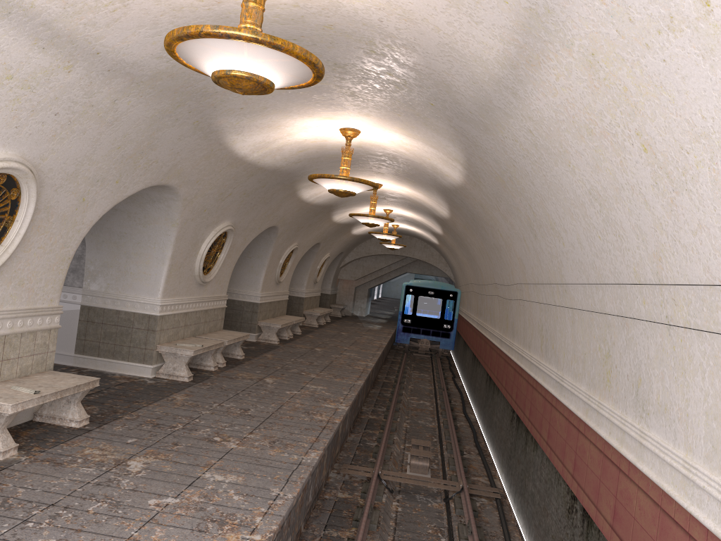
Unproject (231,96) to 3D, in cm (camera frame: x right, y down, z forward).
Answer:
(-142, -192, 687)

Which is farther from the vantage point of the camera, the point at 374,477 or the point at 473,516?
the point at 374,477

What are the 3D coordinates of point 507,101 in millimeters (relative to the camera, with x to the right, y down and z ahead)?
(1114, -1279, 4737)

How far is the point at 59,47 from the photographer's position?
15.5 ft

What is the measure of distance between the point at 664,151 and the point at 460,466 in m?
7.77

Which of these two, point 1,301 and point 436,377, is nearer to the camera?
point 1,301

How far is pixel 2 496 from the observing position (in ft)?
15.5

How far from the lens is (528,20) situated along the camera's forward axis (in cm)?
341

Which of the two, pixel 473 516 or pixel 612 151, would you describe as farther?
pixel 473 516

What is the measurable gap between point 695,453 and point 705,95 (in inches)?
77.0

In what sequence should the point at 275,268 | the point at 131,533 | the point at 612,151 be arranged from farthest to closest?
the point at 275,268 > the point at 131,533 > the point at 612,151

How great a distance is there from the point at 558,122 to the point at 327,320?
68.1 ft

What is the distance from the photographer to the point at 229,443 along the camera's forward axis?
22.3 feet

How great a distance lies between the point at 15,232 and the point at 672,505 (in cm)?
576

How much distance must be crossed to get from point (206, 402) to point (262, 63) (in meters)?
5.91

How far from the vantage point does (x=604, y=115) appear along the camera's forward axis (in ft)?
11.4

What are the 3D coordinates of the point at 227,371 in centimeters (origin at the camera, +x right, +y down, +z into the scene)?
(-236, 179, 1108)

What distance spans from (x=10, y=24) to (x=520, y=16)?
3.36 meters

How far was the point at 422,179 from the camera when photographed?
11180mm

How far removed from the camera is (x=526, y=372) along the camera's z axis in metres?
8.73

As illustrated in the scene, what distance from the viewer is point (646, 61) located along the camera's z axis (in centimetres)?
274

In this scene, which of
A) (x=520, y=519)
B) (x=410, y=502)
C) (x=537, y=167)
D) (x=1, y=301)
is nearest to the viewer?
(x=537, y=167)

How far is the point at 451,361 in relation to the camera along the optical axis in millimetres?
25559
